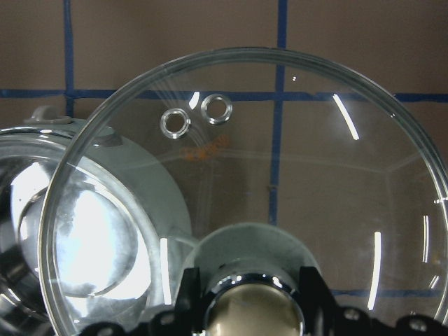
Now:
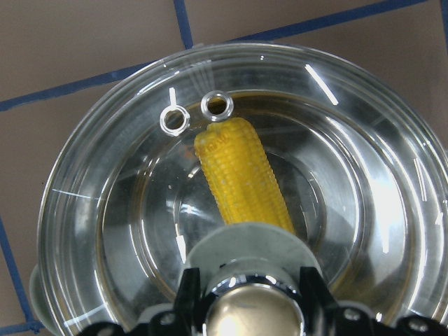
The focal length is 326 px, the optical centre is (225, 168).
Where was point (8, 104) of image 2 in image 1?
out of view
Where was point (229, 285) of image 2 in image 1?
moved
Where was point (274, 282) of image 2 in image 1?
moved
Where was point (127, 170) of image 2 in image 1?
out of view
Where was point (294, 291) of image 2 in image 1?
moved
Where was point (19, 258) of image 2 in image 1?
out of view
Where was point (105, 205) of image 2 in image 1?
out of view
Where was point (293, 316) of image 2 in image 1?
moved
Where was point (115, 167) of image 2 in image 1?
out of view
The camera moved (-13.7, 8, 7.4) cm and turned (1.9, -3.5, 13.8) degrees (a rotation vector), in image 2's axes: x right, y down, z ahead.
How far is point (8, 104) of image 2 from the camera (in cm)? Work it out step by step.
Same point in image 1: out of view, so can't triangulate
Estimated depth: about 33.2 cm
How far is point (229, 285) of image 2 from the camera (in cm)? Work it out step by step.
Same point in image 1: it moved, so can't triangulate
Estimated depth: about 13.0 cm
